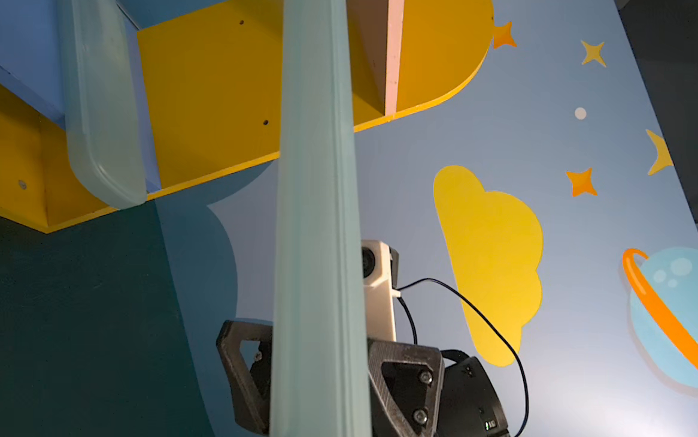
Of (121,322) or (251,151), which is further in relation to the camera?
(121,322)

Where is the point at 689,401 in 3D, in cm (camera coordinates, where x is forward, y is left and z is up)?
(72.3, -60.3, -30.5)

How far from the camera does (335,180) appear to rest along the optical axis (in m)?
0.105

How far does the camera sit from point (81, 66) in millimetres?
308

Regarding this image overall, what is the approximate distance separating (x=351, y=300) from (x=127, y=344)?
549 mm

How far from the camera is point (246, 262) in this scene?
78.5 centimetres

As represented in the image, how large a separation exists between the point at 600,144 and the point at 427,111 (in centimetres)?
32.5

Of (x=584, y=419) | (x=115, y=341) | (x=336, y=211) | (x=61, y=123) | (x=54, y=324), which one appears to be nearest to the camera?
(x=336, y=211)

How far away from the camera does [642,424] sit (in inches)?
28.32

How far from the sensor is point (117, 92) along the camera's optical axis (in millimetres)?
347

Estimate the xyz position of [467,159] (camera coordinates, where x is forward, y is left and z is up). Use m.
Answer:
(0.789, -0.225, 0.102)

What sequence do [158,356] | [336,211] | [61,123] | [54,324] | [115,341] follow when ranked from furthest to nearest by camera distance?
[158,356], [115,341], [54,324], [61,123], [336,211]

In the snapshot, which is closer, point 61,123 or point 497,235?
point 61,123

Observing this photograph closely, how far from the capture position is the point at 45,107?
28.5 centimetres

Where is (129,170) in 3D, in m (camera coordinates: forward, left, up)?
(0.329, 0.184, 0.036)

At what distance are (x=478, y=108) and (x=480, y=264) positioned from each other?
0.918 feet

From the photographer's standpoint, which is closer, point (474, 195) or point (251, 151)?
point (251, 151)

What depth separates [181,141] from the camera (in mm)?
442

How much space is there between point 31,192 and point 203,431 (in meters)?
0.459

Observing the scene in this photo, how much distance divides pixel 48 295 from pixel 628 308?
2.942 feet

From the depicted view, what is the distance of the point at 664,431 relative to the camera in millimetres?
717

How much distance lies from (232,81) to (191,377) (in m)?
0.484

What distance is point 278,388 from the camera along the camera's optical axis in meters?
0.080
